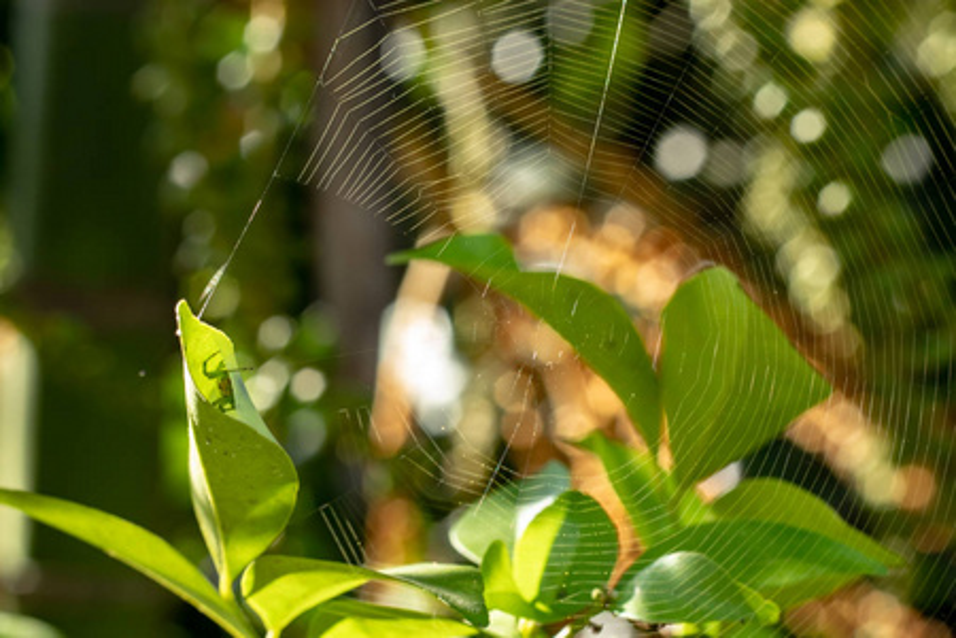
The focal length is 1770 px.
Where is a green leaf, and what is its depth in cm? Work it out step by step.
Pixel: (230, 456)
Edge pixels: (185, 303), (230, 594)
Size in pixels = sqrt((230 - 185)^2 + (594 - 303)^2) = 294 px
Real size ≈ 6.8 cm
Depth = focal length * real size / size in pixels = 1770 * 6.8 / 294 = 40.9 cm
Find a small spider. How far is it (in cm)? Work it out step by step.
Pixel: (222, 383)
Edge pixels: (213, 354), (230, 409)
Size in pixels = sqrt((230 - 213)^2 + (409 - 354)^2) = 58 px
Real size ≈ 1.3 cm
Depth = focal length * real size / size in pixels = 1770 * 1.3 / 58 = 39.7 cm
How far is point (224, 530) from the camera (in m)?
0.418
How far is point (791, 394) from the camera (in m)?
0.492
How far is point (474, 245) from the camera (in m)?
0.520
